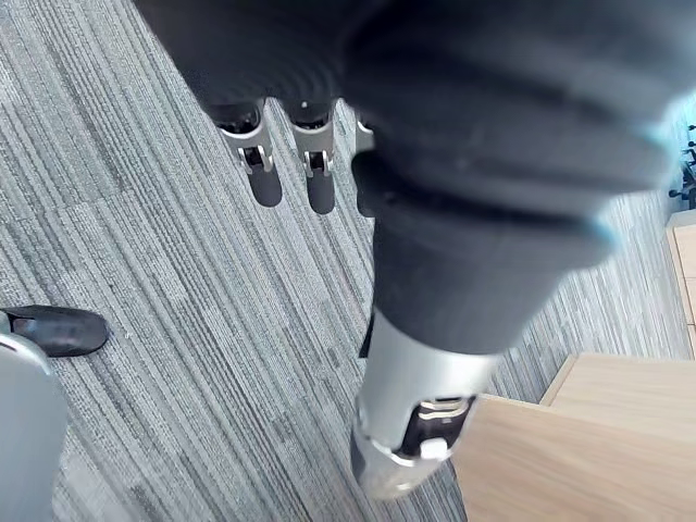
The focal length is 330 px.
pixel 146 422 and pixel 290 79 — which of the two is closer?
pixel 290 79

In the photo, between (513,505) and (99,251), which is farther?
(513,505)

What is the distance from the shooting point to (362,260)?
78.3 centimetres

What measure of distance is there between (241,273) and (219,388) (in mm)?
202

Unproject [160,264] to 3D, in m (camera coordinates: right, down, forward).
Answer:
(-0.316, -0.008, 0.532)

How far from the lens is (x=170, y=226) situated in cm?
54.4

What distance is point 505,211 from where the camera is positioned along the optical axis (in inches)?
1.97

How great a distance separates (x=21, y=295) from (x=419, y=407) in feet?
1.917

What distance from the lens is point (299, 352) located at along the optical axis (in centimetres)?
65.9

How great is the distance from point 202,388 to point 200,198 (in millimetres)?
323

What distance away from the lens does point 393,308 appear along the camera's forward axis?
6.5 centimetres

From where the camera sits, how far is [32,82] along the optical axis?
18.22 inches

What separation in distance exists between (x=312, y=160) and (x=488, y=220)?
126 millimetres

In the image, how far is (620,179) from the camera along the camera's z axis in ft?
0.156

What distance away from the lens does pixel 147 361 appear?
509 mm

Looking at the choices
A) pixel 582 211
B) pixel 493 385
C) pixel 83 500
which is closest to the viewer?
pixel 582 211

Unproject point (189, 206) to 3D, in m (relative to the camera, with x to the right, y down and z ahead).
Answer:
(-0.285, -0.109, 0.564)

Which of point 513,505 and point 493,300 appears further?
point 513,505

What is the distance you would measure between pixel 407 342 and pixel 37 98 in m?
0.664

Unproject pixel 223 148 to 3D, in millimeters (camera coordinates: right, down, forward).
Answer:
(-245, -222, 607)

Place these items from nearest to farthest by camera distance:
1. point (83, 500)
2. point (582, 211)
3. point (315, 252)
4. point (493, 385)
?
point (582, 211)
point (83, 500)
point (315, 252)
point (493, 385)

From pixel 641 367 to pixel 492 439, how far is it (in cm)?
75.4

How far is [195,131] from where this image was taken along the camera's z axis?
0.582 m
